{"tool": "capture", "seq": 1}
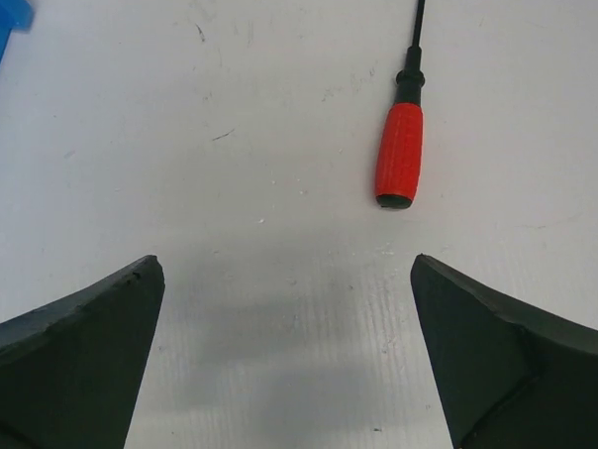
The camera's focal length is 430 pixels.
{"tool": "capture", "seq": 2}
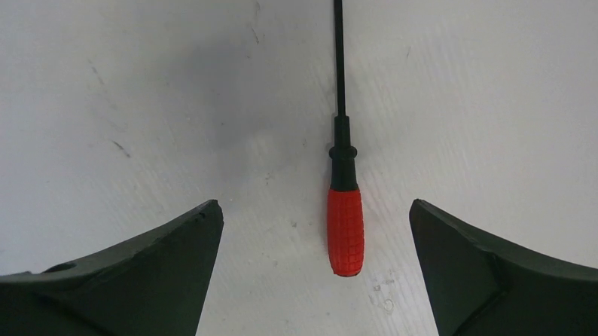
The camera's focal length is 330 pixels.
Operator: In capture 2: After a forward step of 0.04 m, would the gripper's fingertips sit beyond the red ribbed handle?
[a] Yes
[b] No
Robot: [a] Yes
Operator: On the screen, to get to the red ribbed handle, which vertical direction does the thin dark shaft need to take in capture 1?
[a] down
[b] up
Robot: [a] down
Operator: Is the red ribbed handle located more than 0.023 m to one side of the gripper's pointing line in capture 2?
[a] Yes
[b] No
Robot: [a] Yes
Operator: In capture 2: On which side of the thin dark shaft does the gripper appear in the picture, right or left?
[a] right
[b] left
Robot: [b] left
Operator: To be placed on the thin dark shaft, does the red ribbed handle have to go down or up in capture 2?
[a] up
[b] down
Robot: [a] up
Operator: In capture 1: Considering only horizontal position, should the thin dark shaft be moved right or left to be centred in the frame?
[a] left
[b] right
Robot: [a] left
